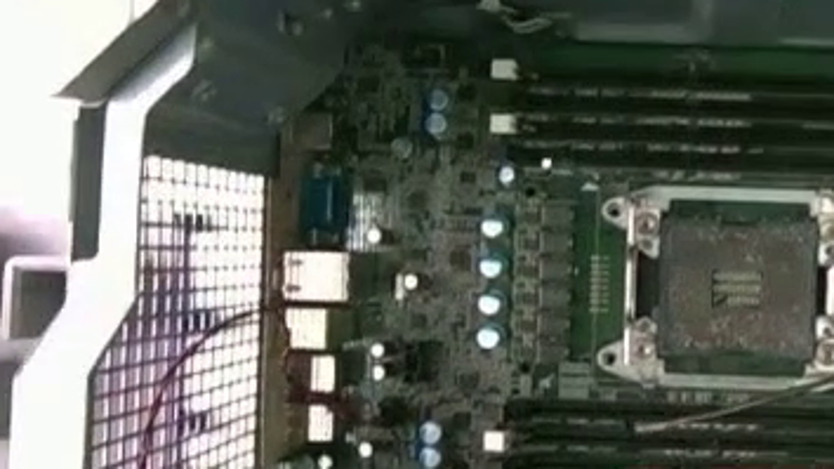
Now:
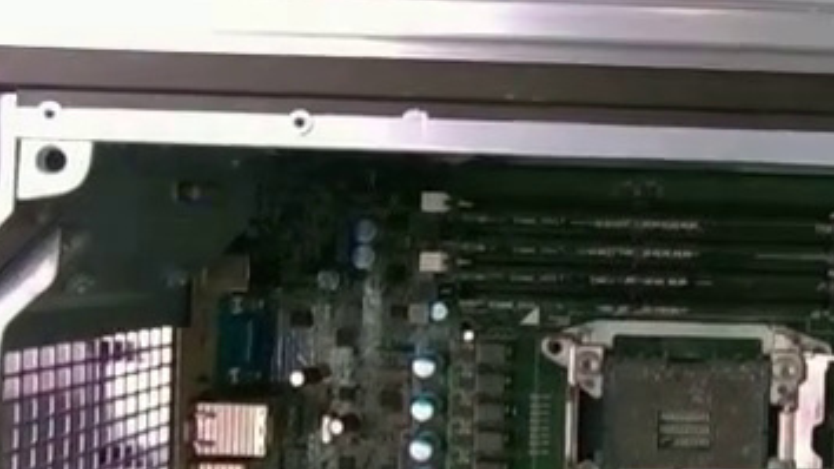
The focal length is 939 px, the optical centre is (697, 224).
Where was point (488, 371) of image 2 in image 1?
[552, 233]
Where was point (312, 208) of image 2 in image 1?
[386, 81]
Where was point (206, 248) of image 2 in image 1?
[301, 90]
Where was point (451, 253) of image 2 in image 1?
[518, 119]
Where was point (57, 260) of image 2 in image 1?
[193, 53]
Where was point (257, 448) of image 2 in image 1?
[339, 295]
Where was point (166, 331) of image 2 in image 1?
[259, 179]
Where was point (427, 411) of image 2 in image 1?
[495, 268]
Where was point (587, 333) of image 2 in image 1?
[645, 197]
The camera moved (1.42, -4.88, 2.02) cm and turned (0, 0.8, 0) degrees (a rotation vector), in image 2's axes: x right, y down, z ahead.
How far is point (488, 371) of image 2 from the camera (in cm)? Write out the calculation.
In image 1: (552, 233)
Lens distortion: small
Corrected for the turn = (552, 233) rotated by (0, -0.8, 0) degrees = (539, 233)
Disparity in y = 233 - 371 = -138 px
Pixels from centre = 233 - 224 = 9 px
Depth = (focal length * move down - pixels from centre * move ahead) / disparity = (939 * (-4.88) - 9 * 2.02) / (-138) = (-4582.32 - 18.18) / (-138) = -4600.5 / (-138) = 33.3 cm
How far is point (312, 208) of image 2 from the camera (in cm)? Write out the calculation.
In image 1: (386, 81)
Lens distortion: small
Corrected for the turn = (386, 81) rotated by (0, -0.8, 0) degrees = (371, 80)
Disparity in y = 80 - 208 = -128 px
Pixels from centre = 80 - 224 = -144 px
Depth = (focal length * move down - pixels from centre * move ahead) / disparity = (939 * (-4.88) - (-144) * 2.02) / (-128) = (-4582.32 - (-290.88)) / (-128) = -4291.44 / (-128) = 33.5 cm
